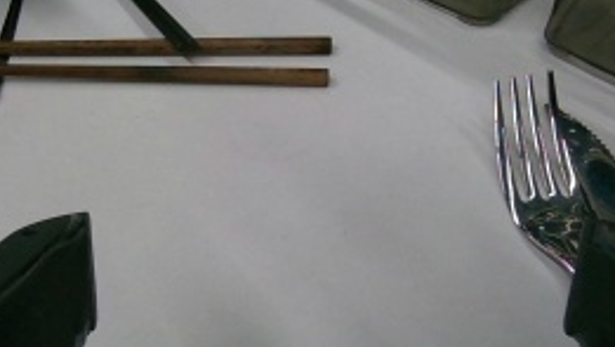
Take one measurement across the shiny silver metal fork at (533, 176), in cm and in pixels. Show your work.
Actual span ≈ 2.3 cm
Edges: (503, 185), (571, 167)
Span in the image = √((571 − 503)² + (185 − 167)²) = 70 px
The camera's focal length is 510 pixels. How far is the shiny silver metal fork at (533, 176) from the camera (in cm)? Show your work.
Distance = focal length × actual span / span in the image = 510 × 2.3 / 70 = 16.8 cm
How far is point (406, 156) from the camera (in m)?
0.18
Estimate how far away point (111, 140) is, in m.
0.21
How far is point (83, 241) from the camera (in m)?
0.08
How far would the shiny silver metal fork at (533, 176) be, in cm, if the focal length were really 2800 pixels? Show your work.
Distance = focal length × actual span / span in the image = 2800 × 2.3 / 70 = 92.0 cm
